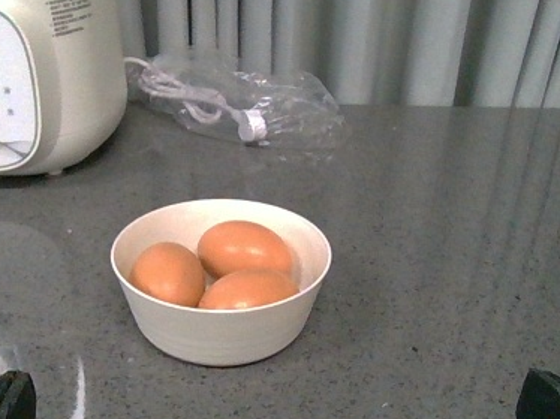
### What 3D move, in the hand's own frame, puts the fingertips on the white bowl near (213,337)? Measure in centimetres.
1 to the left, then 11 down, then 16 forward

